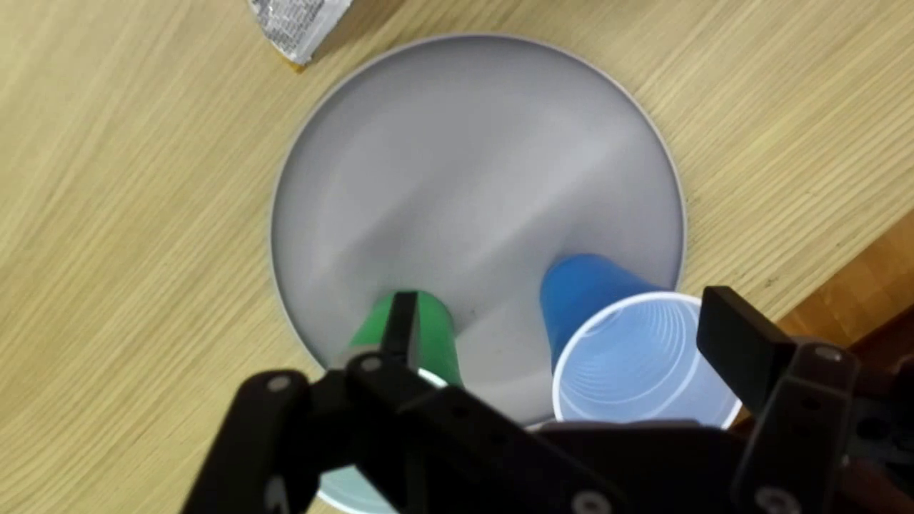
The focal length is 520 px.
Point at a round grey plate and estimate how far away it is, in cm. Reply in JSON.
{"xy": [471, 158], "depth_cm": 32.3}
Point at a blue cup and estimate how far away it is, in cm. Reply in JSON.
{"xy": [585, 293], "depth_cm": 27.3}
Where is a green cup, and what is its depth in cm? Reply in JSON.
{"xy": [436, 328], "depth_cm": 30.4}
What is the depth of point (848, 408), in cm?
9.0
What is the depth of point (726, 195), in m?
0.33
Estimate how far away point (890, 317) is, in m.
1.19
